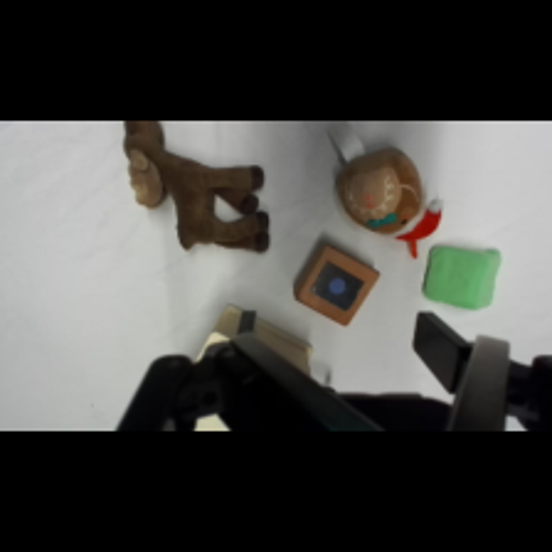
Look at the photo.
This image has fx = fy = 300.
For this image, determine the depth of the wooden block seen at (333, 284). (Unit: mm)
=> 415 millimetres.
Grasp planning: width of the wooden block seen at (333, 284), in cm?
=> 9.1 centimetres.
